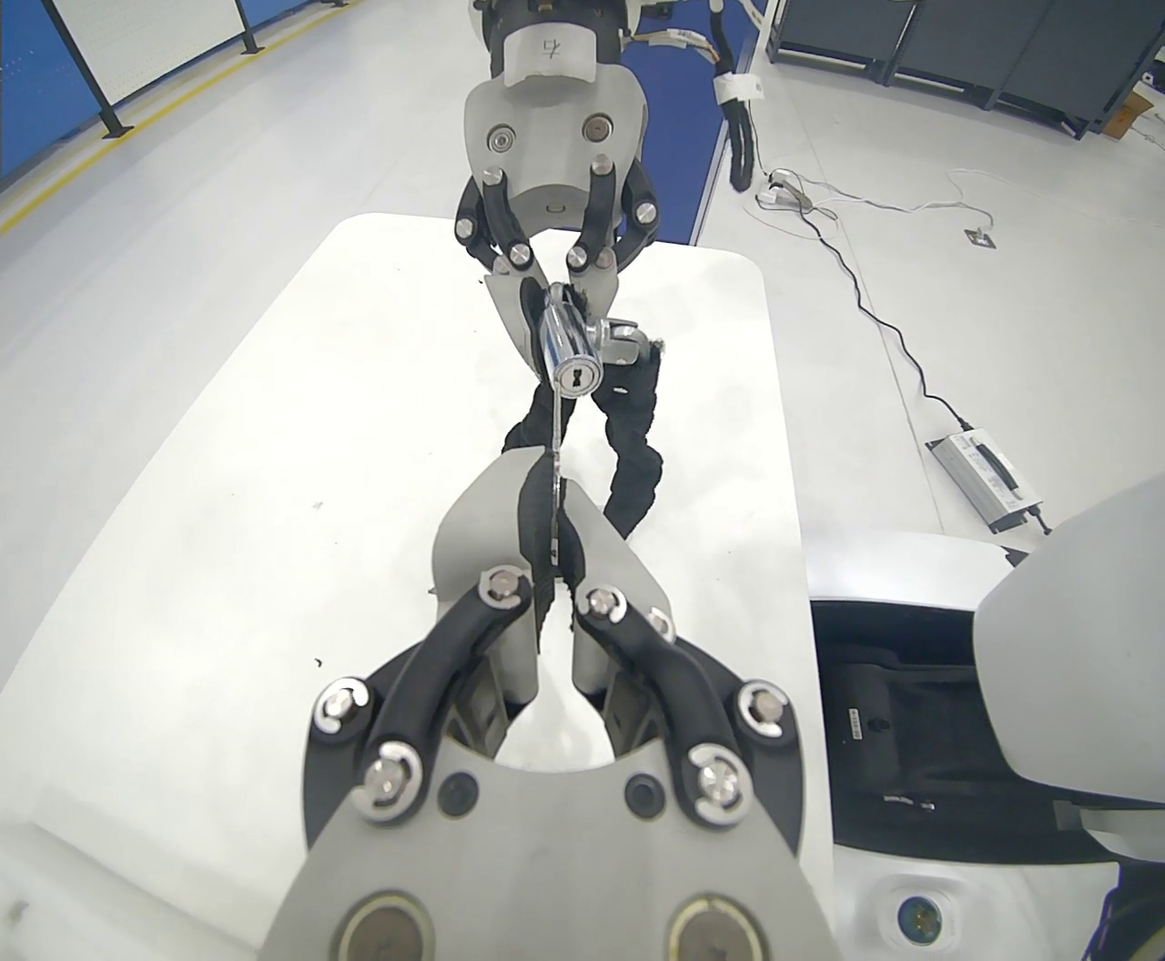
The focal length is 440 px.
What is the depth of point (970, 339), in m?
1.428
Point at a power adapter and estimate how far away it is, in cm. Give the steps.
Pixel: (987, 484)
Edge pixels: (954, 434), (1023, 523)
Size in the image = sqrt((1023 - 954)**2 + (523 - 434)**2) = 113 px
Real size ~ 27.2 cm
Depth = focal length * real size / size in the image = 440 * 27.2 / 113 = 105.9 cm
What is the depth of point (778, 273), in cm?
161.2
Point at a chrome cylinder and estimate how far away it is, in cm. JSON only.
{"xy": [567, 350], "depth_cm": 15.2}
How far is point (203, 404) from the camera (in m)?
0.431
